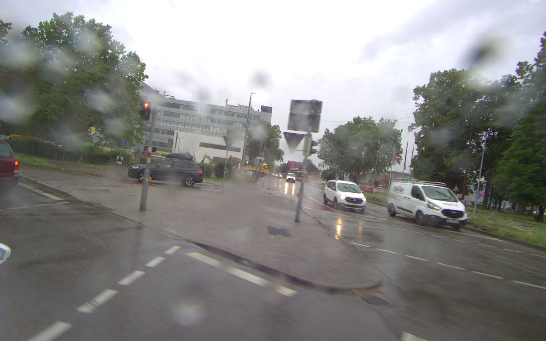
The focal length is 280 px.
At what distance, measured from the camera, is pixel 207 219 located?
27.3 ft

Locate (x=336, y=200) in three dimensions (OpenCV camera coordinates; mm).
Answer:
(3606, 1232, 16244)

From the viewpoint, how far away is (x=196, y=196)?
13365 mm

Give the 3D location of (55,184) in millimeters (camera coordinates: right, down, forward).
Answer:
(-8519, 249, 10918)

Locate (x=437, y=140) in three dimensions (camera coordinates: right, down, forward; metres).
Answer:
(28.66, -6.33, 49.31)

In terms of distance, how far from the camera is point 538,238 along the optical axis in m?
11.2

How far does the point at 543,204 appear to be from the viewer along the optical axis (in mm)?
27626

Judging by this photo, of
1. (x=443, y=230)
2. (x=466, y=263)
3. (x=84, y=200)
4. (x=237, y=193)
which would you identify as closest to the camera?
(x=466, y=263)

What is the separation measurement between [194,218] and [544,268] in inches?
374

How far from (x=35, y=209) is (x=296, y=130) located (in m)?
7.97

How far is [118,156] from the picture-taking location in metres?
25.7

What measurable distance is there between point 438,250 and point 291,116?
641 centimetres

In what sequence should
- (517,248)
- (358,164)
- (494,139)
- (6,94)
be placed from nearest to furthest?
(517,248) → (6,94) → (494,139) → (358,164)

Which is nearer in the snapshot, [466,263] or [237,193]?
[466,263]

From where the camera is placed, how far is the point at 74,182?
493 inches

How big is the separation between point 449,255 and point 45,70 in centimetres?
3722

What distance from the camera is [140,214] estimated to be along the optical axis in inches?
308

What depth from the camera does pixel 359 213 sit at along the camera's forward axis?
51.5 ft

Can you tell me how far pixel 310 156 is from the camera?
33.2 feet

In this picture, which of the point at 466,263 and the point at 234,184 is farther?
the point at 234,184

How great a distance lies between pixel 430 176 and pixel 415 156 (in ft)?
29.7

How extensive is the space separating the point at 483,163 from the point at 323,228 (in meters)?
47.8
